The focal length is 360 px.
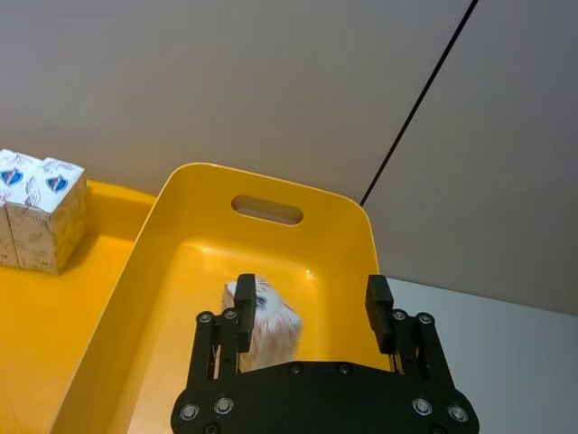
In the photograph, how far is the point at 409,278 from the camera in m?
0.471

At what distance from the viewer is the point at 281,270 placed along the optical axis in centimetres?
43.4

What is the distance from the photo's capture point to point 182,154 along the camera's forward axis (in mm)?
351

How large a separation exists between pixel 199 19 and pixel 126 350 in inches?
10.56

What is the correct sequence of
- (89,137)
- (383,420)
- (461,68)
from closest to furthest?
(383,420)
(461,68)
(89,137)

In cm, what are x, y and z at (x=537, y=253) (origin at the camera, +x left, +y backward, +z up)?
(-29.6, -42.0, -4.4)

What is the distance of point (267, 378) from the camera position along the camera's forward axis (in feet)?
0.385

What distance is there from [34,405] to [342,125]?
1.134 feet

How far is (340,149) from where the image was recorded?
0.338 meters

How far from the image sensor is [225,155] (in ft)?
1.147

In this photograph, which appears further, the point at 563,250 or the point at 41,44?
the point at 563,250

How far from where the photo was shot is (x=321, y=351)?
37.9cm

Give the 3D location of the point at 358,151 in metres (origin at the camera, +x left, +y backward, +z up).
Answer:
(-0.065, -0.338, 0.062)

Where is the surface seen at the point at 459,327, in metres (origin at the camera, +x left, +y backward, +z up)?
(-0.211, -0.442, -0.139)

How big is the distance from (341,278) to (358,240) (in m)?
0.051

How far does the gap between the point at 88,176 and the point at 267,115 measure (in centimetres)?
21.3

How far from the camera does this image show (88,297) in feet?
1.144

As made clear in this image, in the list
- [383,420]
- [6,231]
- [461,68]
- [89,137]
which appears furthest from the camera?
[89,137]

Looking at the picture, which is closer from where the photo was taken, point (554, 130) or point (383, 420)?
point (383, 420)

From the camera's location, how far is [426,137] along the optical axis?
321mm

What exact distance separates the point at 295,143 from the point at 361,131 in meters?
0.062

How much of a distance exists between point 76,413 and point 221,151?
0.773 ft

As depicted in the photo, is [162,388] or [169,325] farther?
[169,325]
